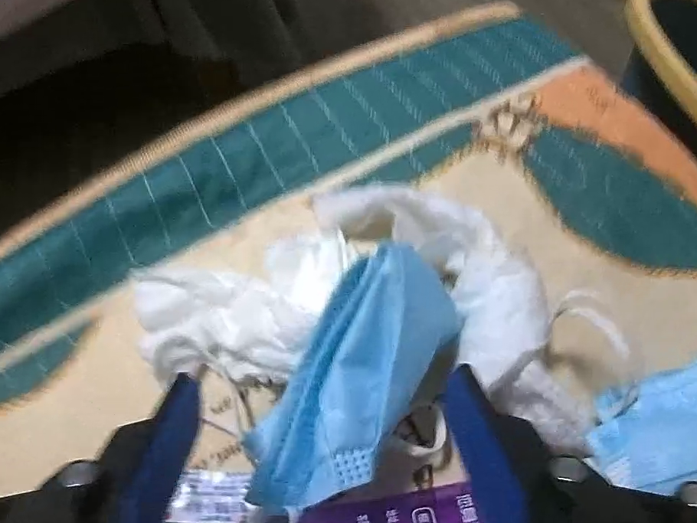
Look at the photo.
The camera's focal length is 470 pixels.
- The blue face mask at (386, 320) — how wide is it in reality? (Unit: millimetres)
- Approx. 33mm
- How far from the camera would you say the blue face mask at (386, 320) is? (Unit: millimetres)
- Approx. 131mm
